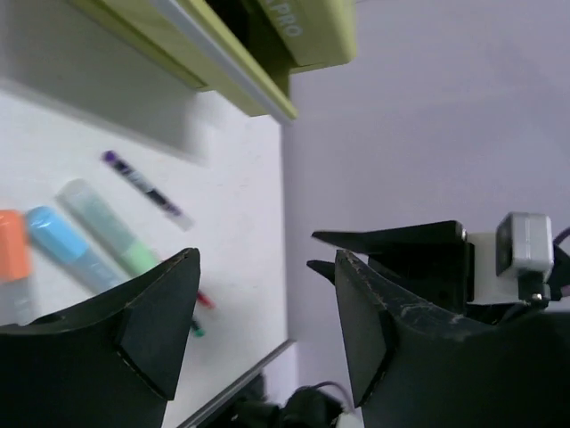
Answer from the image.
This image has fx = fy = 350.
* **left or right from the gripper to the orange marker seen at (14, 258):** left
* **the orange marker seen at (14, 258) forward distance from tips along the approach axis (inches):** 1.5
